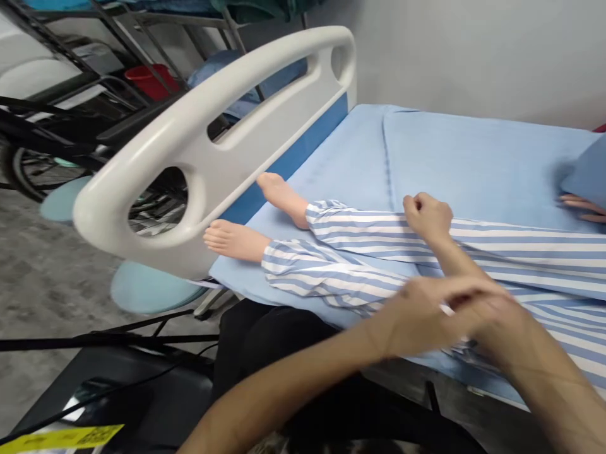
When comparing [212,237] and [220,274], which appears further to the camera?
[220,274]

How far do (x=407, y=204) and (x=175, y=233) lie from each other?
41.1 centimetres

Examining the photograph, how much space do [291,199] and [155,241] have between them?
0.785 feet

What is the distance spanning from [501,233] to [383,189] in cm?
27.4

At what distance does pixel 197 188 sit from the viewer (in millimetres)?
371

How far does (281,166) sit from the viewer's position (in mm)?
518

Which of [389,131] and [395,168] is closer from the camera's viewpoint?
[395,168]

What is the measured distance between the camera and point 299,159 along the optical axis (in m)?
0.563

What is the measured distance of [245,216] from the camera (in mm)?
490

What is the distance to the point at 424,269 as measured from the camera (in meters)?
0.375

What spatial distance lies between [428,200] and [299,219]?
246mm

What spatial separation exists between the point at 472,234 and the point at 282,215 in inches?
15.83

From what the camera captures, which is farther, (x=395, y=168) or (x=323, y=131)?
(x=323, y=131)

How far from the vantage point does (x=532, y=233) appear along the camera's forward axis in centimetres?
28.4

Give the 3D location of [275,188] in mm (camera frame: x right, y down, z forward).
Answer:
(-46, -91, 364)

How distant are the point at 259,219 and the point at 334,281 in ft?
0.929

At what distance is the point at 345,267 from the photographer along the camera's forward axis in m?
0.334

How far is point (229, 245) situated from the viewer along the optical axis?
33.9 cm

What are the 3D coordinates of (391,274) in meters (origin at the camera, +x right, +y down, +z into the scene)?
(0.158, 0.111, 0.329)

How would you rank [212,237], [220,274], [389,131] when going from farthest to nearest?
[389,131]
[220,274]
[212,237]

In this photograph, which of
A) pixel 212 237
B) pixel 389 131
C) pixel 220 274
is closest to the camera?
pixel 212 237

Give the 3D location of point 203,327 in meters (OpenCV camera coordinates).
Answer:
(-0.415, 0.566, 0.920)

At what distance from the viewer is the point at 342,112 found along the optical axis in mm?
665
